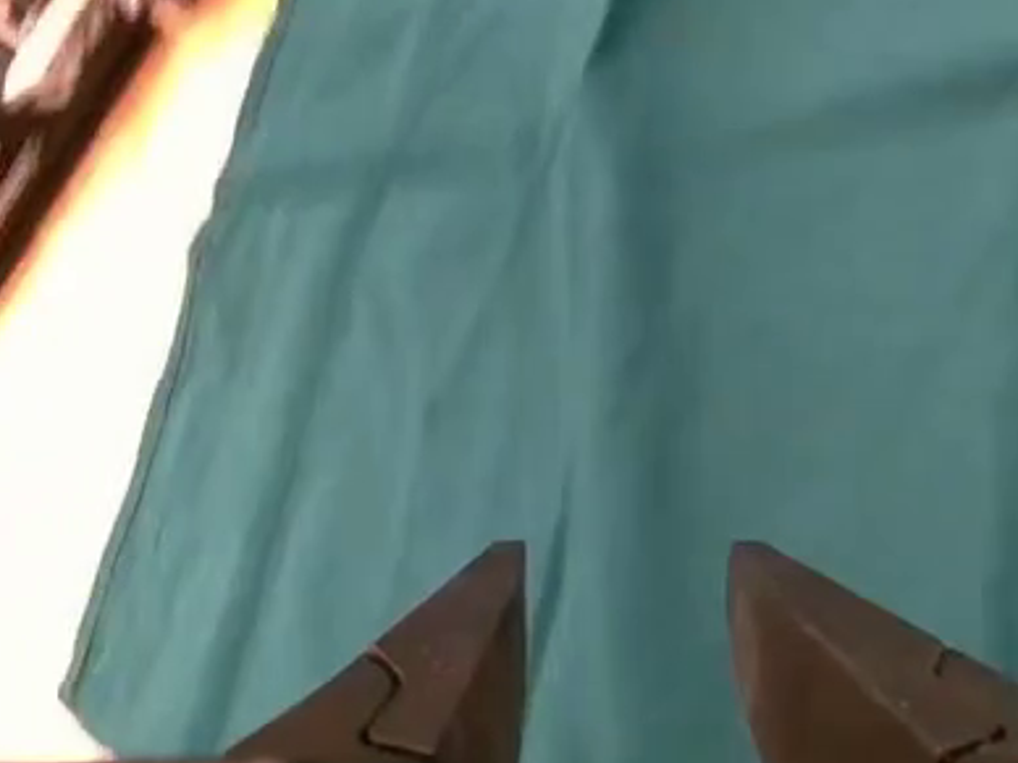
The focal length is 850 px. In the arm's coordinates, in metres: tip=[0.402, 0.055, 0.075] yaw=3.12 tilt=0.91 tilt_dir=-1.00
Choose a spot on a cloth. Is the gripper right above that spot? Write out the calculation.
Cloth: pixel (861, 266)
Going straight down, the gripper lands at: (857, 651)
Gap right in the image ≈ 0.012 m
Gap up in the image ≈ 0.086 m
Image right, in the arm's axes = (cos(yaw), sin(yaw)) = (cos(3.12), sin(3.12)) = (-1.000, 0.022)
Image up, in the arm's axes = (-sin(yaw), cos(yaw)) = (-0.022, -1.000)
Move = gap right · image right + gap up · image up = 0.012 · (-1.000, 0.022) + 0.086 · (-0.022, -1.000) = (-0.014, -0.086) m
Target = tip + move = (0.402, 0.055) + (-0.014, -0.086) = (0.388, -0.031) m
Length of the move = √((-0.014)² + (-0.086)²) = 0.087 m
Lined up (within 0.02 m)? 0.087 ≥ 0.02, so no
